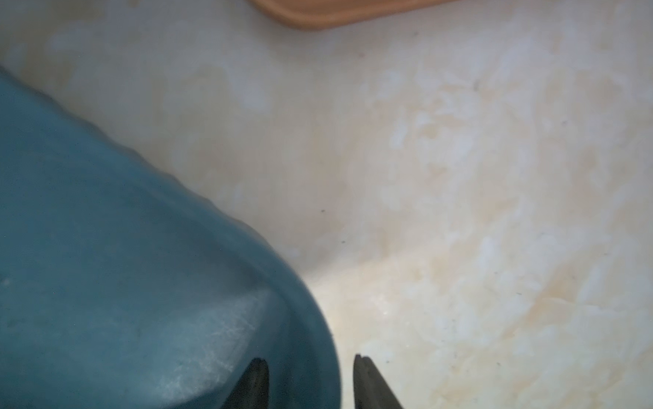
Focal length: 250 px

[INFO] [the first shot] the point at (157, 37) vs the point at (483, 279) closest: point at (157, 37)
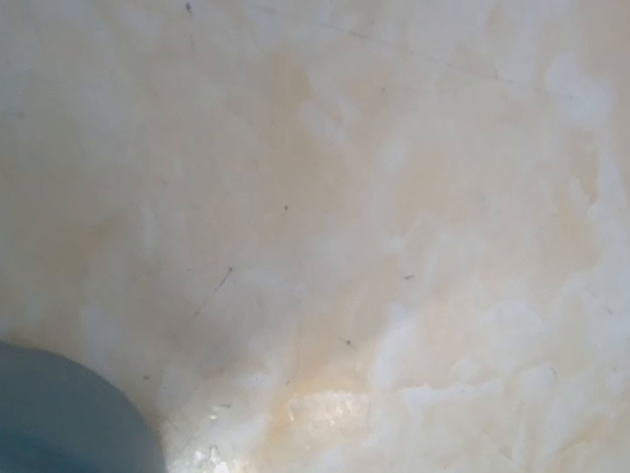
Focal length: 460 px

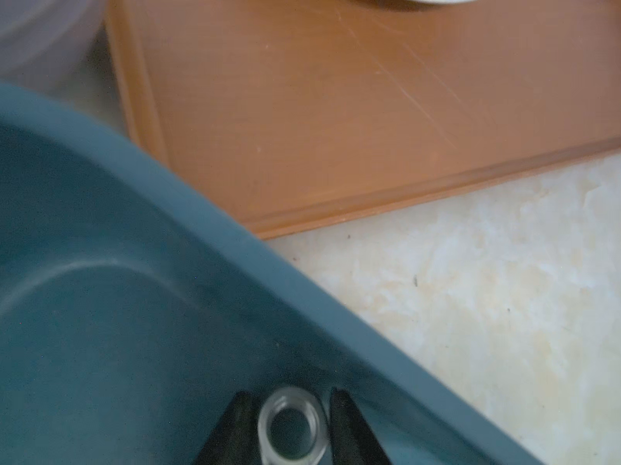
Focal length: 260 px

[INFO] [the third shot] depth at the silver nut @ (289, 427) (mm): 89
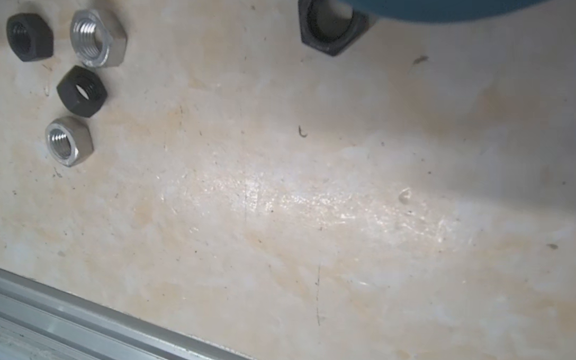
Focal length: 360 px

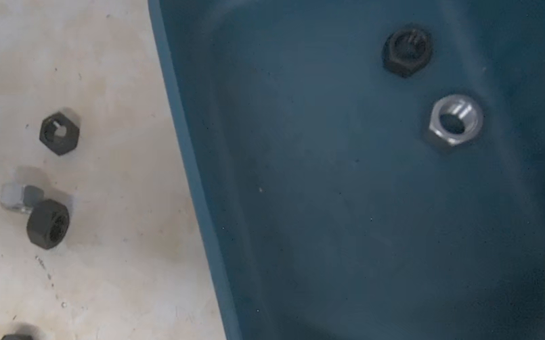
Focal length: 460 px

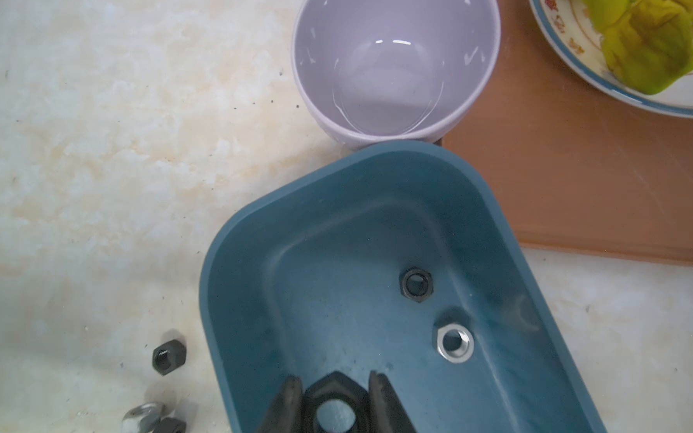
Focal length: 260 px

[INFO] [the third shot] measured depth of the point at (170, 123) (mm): 103
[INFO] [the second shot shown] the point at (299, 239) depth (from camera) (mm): 125
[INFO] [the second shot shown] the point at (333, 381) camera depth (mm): 132
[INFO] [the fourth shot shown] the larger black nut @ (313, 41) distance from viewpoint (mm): 138
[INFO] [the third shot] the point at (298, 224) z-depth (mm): 112
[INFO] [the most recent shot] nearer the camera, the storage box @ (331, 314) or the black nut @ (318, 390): black nut
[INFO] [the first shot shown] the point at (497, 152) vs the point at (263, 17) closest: point at (263, 17)
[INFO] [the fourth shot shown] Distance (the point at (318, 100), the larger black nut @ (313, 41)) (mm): 26
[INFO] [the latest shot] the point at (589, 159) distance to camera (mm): 191
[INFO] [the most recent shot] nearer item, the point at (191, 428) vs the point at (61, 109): point at (191, 428)
